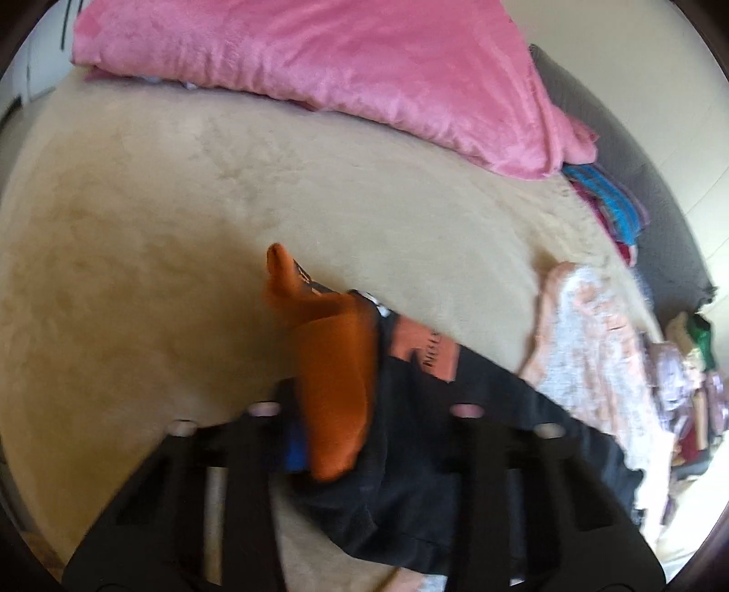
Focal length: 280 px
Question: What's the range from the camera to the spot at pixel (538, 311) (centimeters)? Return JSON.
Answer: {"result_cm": 23.5}

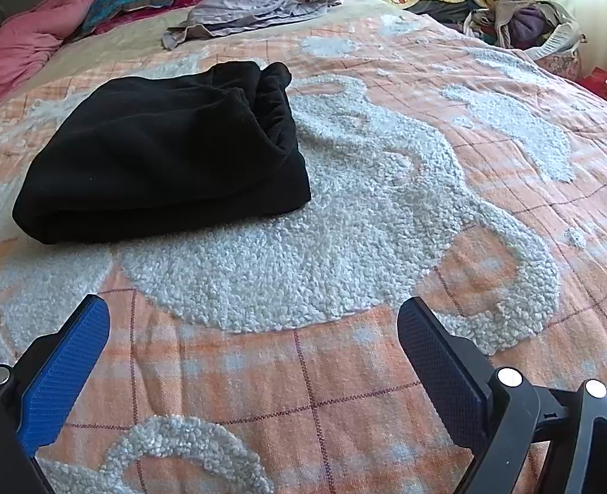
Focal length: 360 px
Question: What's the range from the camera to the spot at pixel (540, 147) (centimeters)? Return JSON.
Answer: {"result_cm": 24.6}

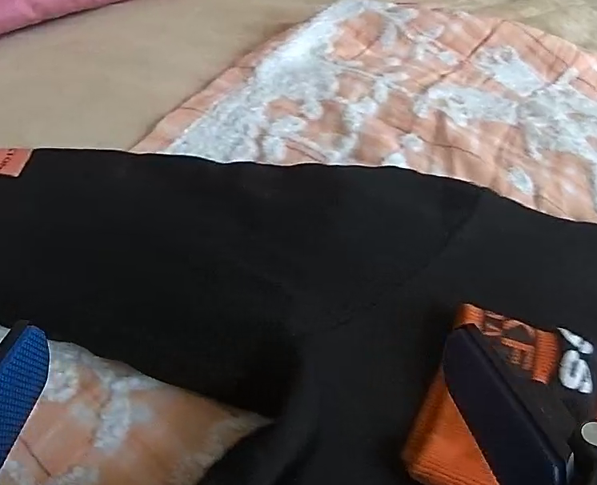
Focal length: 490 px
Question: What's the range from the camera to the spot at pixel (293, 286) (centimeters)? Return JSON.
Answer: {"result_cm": 21.8}

